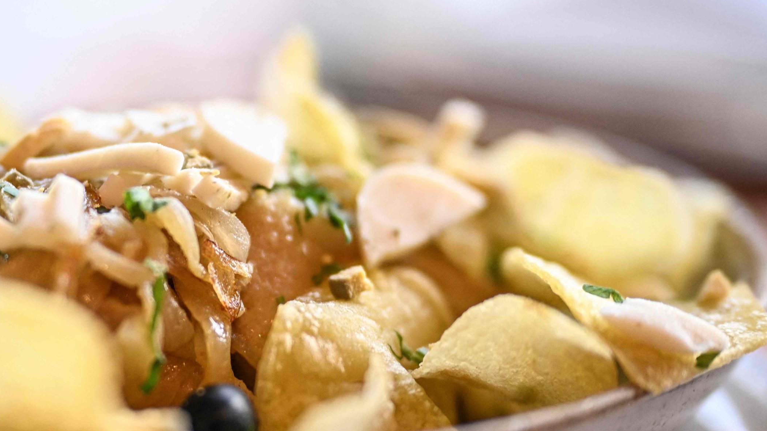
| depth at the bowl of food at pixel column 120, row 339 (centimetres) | 36 |
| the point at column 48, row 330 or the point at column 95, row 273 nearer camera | point at column 48, row 330 |
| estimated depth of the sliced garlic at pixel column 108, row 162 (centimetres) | 38 |
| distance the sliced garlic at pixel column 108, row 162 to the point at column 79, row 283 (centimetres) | 3 |
